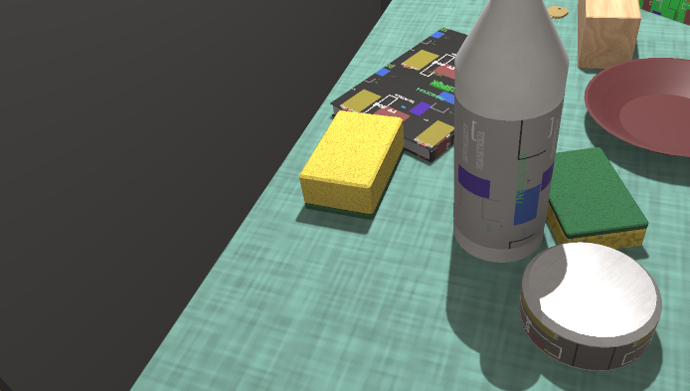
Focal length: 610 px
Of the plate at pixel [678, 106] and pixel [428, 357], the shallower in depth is pixel [428, 357].
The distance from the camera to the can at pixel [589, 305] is 0.381 metres.
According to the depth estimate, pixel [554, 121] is 0.382 metres from the camera.
